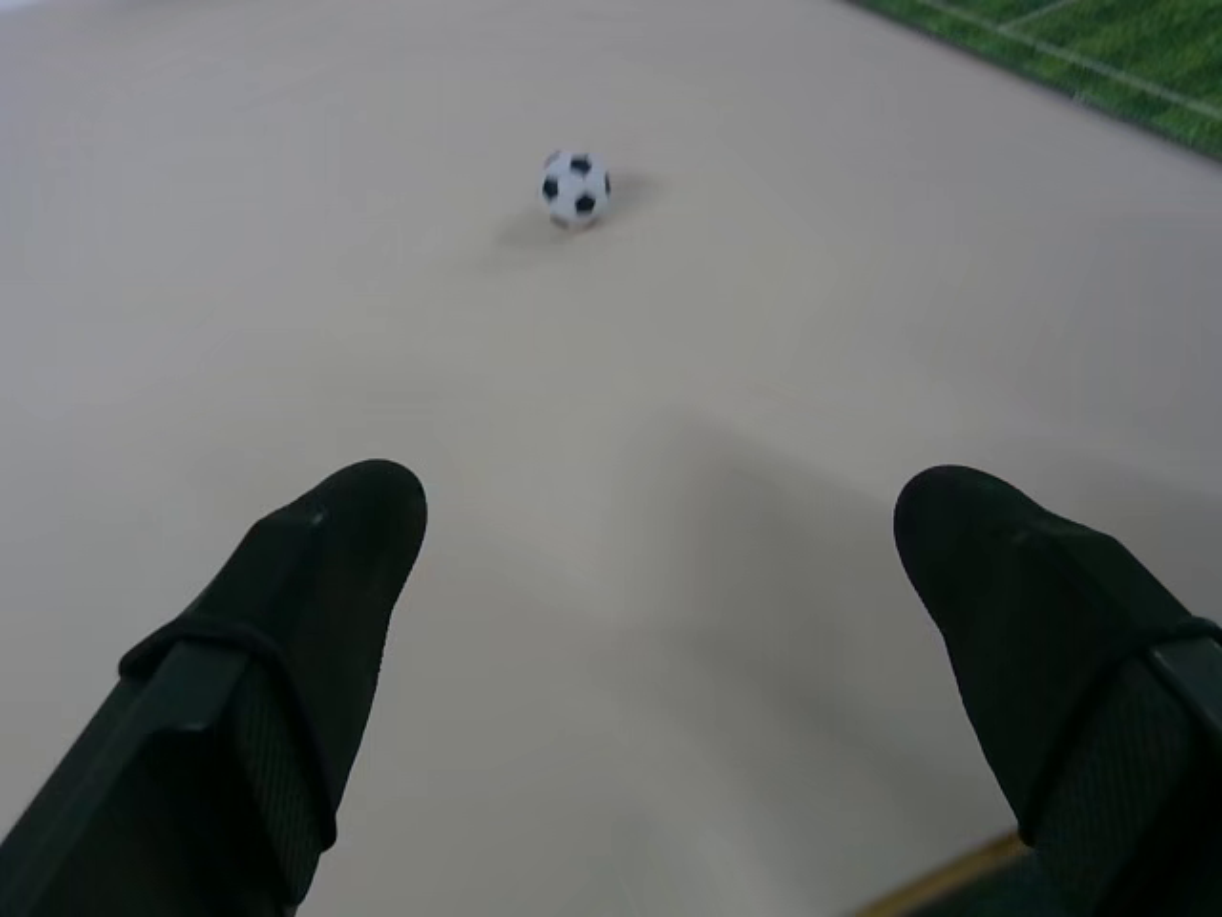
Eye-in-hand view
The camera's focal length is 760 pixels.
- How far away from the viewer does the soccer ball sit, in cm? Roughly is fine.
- 25 cm.
